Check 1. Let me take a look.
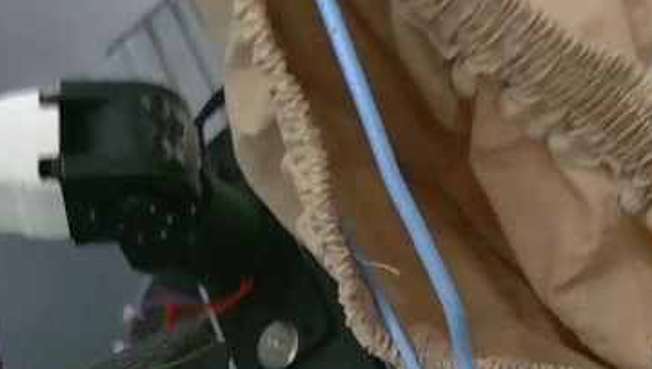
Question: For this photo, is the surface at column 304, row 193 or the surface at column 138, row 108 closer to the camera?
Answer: surface at column 304, row 193

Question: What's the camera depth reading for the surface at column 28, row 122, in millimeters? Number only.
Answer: 424

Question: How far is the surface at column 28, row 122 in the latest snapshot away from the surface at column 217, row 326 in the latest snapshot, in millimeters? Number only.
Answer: 173

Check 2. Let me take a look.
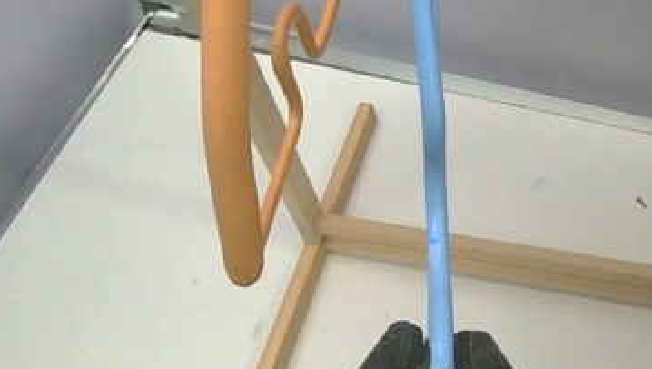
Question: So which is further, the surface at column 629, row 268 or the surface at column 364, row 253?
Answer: surface at column 364, row 253

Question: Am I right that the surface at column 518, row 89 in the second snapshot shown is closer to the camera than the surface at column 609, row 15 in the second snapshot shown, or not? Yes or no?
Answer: No.

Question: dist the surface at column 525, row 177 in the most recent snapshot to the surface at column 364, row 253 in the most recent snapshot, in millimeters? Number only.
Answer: 152

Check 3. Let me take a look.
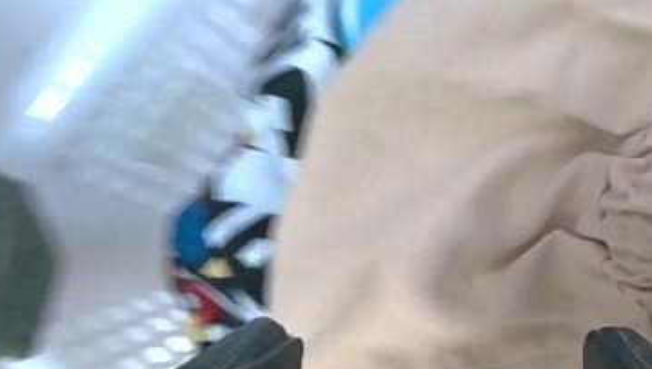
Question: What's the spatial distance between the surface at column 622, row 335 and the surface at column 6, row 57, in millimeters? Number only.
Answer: 355

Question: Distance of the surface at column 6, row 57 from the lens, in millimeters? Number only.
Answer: 407

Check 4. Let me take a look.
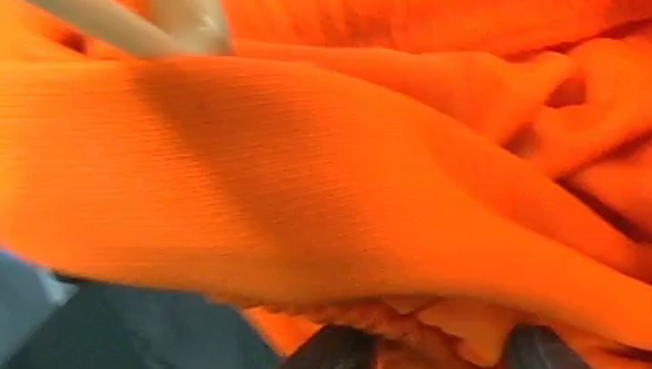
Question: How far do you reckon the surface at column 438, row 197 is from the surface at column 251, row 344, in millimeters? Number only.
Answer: 186

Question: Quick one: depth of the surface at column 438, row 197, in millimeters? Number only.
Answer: 121

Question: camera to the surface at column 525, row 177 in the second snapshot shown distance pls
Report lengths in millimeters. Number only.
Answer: 653

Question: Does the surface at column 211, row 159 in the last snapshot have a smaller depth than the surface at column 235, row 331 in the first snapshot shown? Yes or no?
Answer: Yes.

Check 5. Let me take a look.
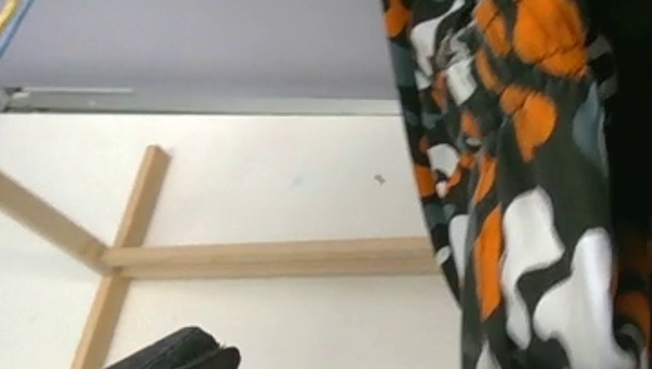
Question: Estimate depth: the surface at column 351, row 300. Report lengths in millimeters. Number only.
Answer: 676

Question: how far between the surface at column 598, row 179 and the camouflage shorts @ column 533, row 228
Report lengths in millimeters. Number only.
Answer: 18

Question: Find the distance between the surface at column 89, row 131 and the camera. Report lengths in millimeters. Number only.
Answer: 931

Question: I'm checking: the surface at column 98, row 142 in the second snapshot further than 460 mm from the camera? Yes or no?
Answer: Yes.

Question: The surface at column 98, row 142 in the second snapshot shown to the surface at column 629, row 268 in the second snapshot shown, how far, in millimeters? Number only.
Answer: 497

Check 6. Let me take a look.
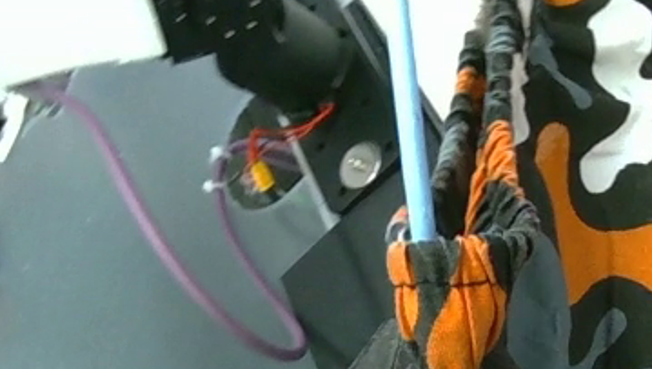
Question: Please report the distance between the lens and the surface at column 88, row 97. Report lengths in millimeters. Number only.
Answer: 751

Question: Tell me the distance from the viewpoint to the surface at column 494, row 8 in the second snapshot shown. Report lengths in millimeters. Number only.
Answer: 660

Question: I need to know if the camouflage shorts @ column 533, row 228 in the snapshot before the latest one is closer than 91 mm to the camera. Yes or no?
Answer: No.

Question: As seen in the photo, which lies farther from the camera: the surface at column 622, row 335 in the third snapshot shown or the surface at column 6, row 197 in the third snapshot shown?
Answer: surface at column 6, row 197 in the third snapshot shown

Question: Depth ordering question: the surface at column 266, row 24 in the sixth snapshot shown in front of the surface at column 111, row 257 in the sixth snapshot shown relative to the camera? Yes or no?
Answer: Yes.

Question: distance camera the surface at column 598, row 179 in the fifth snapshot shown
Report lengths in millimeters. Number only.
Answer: 137

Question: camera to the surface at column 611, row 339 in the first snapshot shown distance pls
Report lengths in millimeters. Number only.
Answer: 287

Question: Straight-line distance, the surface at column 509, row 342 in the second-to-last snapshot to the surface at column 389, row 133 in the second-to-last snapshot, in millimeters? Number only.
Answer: 597

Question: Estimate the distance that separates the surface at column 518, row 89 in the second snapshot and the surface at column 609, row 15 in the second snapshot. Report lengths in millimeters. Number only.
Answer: 125

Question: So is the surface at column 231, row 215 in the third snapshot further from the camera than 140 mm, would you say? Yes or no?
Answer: Yes.

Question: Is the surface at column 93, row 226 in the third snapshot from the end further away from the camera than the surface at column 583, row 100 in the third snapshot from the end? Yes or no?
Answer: No.

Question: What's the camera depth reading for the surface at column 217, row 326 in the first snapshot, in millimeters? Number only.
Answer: 518

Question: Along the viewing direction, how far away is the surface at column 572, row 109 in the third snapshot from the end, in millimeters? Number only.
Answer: 184

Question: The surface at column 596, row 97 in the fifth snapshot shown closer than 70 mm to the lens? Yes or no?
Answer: No.

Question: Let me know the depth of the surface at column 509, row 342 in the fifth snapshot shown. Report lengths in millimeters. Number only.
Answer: 162

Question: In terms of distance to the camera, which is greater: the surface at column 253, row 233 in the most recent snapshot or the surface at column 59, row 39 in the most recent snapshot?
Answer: surface at column 253, row 233 in the most recent snapshot

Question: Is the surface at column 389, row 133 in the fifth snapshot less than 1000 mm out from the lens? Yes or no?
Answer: Yes.

